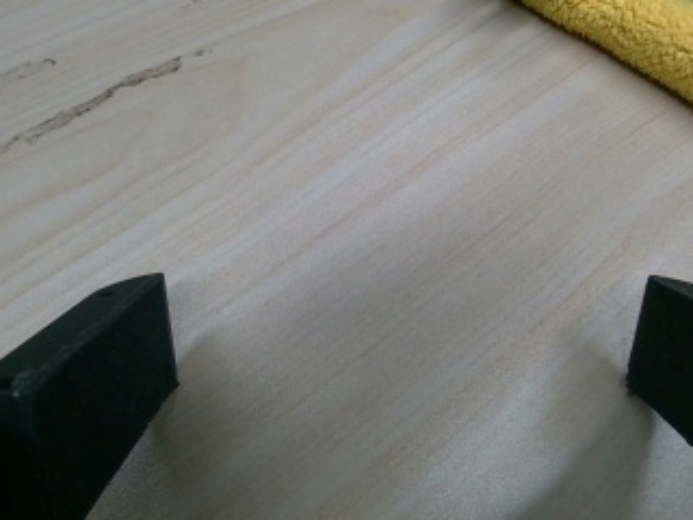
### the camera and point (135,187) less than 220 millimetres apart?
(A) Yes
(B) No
A

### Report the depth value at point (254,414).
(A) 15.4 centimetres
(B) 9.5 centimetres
B

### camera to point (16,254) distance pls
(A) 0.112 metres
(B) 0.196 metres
A

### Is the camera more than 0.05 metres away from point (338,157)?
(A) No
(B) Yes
B

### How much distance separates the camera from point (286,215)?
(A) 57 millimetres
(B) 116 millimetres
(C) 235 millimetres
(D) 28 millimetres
B

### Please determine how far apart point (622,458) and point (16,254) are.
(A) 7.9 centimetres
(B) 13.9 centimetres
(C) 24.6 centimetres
B

